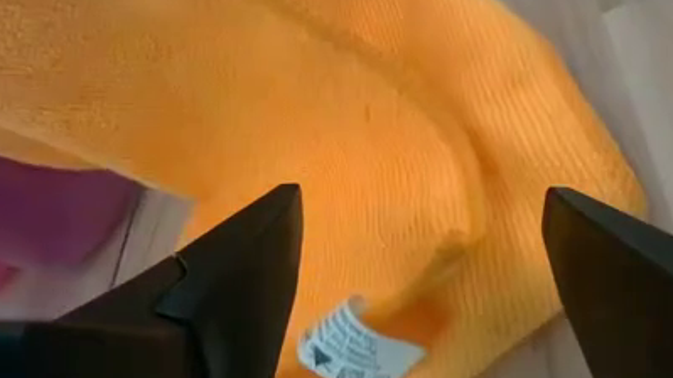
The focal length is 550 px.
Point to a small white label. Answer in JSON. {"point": [356, 350]}
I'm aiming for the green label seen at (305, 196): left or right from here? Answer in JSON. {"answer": null}
